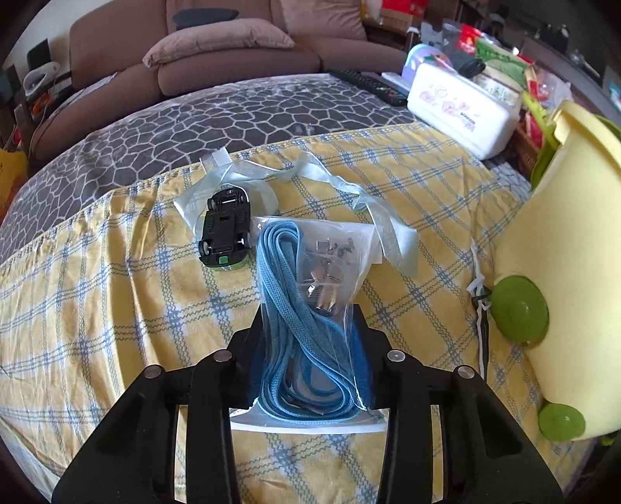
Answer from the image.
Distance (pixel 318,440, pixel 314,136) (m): 0.27
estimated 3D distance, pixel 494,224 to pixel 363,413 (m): 0.22
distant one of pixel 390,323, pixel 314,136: pixel 314,136
